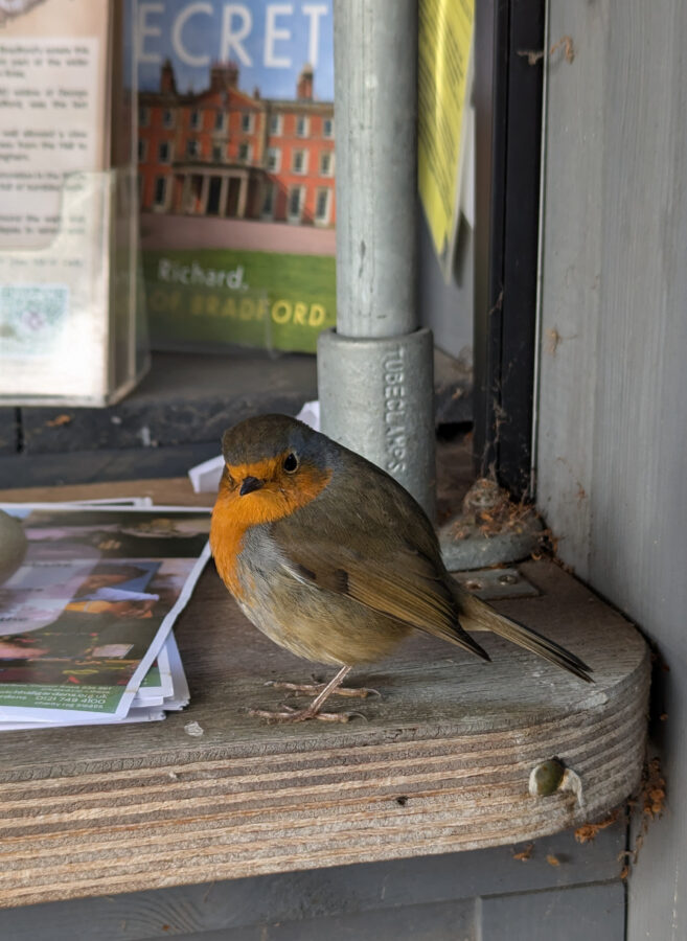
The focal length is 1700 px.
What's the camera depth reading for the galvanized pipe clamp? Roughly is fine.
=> 592 millimetres
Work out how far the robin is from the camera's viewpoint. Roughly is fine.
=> 519 millimetres
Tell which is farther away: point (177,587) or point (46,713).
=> Point (177,587)
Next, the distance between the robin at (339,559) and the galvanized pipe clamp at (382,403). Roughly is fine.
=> 90 millimetres
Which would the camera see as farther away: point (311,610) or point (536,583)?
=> Point (536,583)
